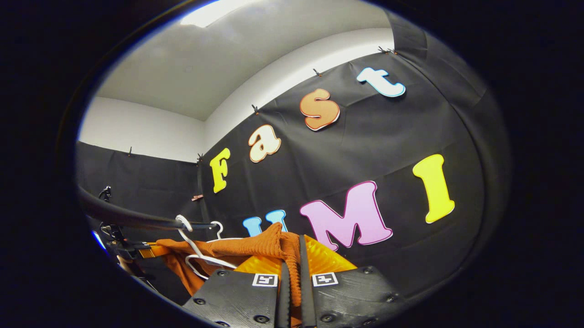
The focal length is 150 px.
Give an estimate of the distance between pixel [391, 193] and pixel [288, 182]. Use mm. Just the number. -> 461
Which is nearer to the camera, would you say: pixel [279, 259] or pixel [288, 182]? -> pixel [279, 259]
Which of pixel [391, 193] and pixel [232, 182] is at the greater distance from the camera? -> pixel [232, 182]
